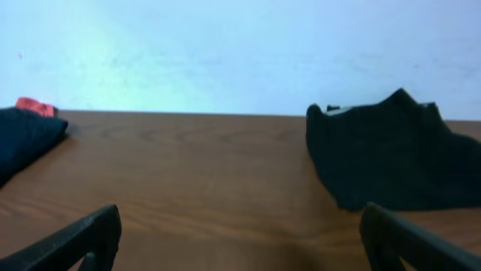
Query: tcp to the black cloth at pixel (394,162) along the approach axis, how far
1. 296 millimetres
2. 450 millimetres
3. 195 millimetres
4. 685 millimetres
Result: 1. 296 millimetres
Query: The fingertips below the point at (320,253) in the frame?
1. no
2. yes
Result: 1. no
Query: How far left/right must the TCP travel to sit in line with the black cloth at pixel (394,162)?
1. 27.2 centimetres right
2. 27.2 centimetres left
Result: 1. 27.2 centimetres right
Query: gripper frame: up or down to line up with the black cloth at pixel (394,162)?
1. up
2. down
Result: 2. down
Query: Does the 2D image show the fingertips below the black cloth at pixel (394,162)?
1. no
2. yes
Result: 2. yes
